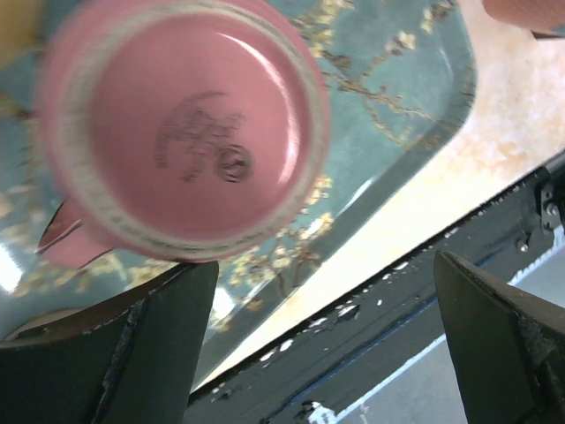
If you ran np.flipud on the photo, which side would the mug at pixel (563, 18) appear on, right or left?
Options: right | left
right
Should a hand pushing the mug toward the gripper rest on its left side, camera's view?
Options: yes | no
no
